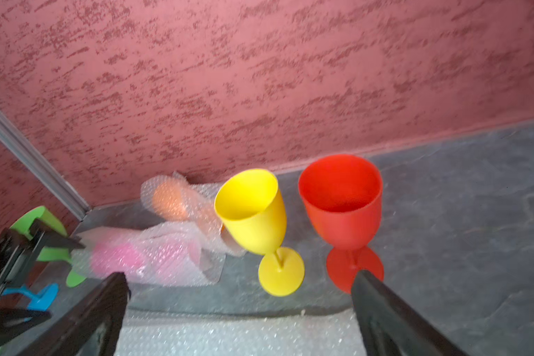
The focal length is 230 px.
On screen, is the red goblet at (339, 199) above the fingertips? Yes.
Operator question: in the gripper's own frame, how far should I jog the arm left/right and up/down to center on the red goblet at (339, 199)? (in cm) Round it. You'd move 13 cm right and 10 cm down.
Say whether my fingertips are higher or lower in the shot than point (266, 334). In the shot, the fingertips appear higher than point (266, 334).
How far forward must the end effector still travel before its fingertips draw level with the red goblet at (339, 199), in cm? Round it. The red goblet at (339, 199) is 19 cm ahead.
